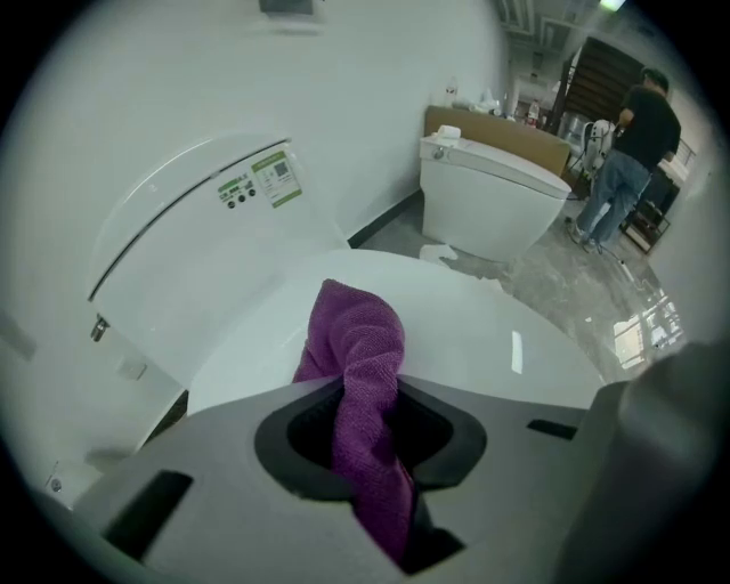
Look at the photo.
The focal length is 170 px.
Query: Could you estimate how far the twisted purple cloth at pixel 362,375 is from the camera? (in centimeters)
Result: 9.1 cm
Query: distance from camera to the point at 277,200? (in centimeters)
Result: 23.0 cm
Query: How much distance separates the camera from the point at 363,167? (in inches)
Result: 26.5 in
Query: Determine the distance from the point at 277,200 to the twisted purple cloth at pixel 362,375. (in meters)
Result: 0.267 m
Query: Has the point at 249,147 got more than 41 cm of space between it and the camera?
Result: no
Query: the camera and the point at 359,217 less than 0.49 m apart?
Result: no
